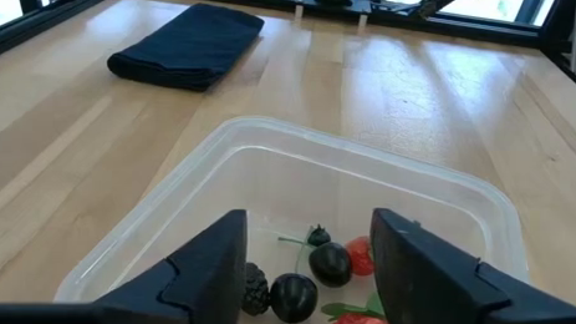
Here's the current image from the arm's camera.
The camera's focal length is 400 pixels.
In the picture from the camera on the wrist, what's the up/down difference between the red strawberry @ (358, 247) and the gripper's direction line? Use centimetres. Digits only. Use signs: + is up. -8.3
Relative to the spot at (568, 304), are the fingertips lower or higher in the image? higher
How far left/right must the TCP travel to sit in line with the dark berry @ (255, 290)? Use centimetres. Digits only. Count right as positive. -2.1
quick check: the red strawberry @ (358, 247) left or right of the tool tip right
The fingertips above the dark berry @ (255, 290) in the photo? yes
